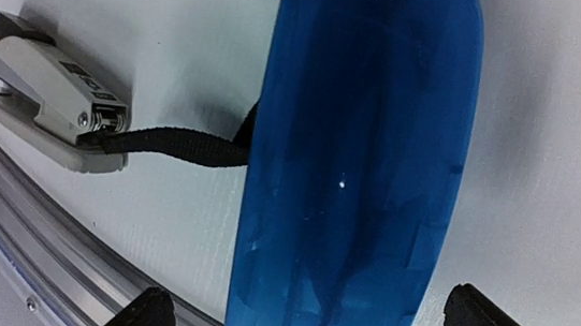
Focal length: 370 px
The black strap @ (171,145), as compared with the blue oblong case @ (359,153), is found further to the left in the image.
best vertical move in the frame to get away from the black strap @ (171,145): down
